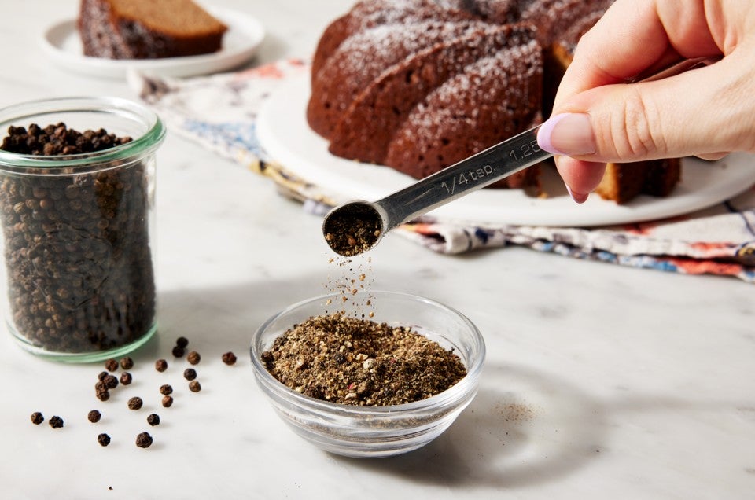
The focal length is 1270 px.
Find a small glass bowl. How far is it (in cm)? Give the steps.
Pixel: (384, 418)
Edges: (267, 396), (483, 362)
Size in pixels = sqrt((483 - 267)**2 + (396 - 362)**2) = 219 px
True size ~ 6.6 cm
Depth = focal length * true size / size in pixels = 1270 * 6.6 / 219 = 38.3 cm
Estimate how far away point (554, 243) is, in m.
0.534
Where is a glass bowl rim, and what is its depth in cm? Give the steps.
Pixel: (374, 410)
Edges: (254, 370), (480, 370)
Size in pixels = 480 - 254 = 226 px
True size ~ 6.8 cm
Depth = focal length * true size / size in pixels = 1270 * 6.8 / 226 = 38.2 cm
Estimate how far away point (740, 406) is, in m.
0.430
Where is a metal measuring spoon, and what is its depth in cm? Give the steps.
Pixel: (445, 186)
Edges: (325, 240), (712, 60)
Size in pixels = sqrt((712 - 325)**2 + (240 - 60)**2) = 427 px
True size ~ 13.8 cm
Depth = focal length * true size / size in pixels = 1270 * 13.8 / 427 = 41.0 cm
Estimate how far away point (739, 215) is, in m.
0.549
